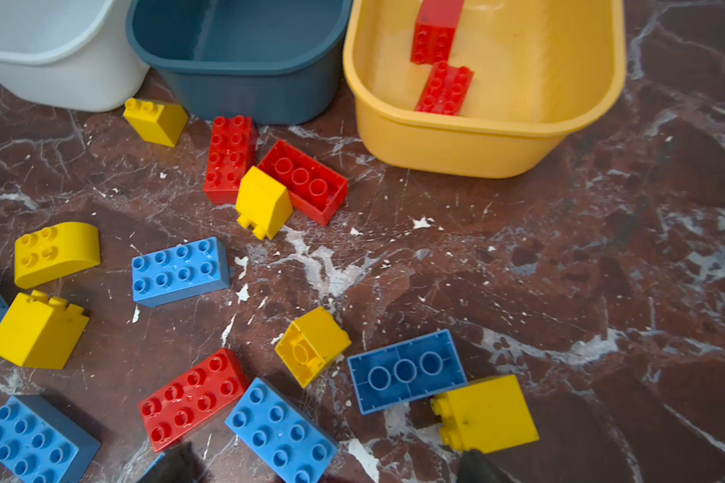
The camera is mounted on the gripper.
Suppose the yellow lego located at <36, 335> were carried across to the other side of the gripper. Would the gripper then be to the right of it, as the camera sees it? Answer: No.
In image pixel coordinates, with x growing rightward, does the blue lego located at <286, 439> have a smaller x value than the blue brick located at <42, 447>? Answer: No.
